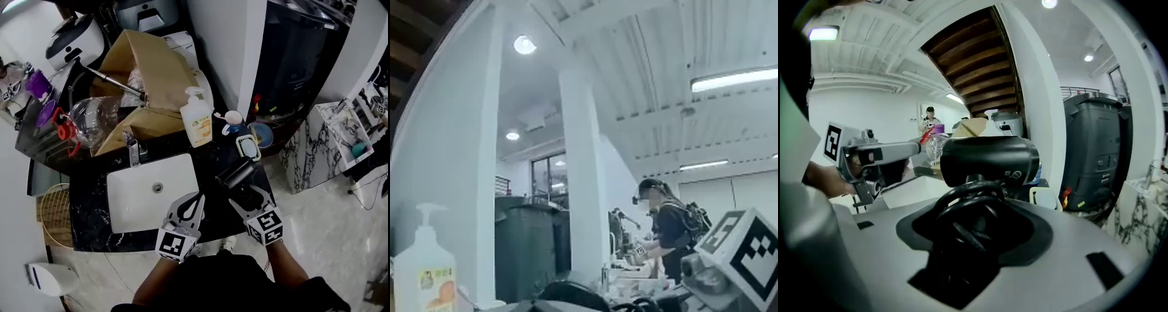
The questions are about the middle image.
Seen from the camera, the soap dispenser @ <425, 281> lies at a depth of 0.17 m.
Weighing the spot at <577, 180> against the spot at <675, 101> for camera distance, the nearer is the spot at <577, 180>.
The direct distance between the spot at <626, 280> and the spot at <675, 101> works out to 2.64 m.
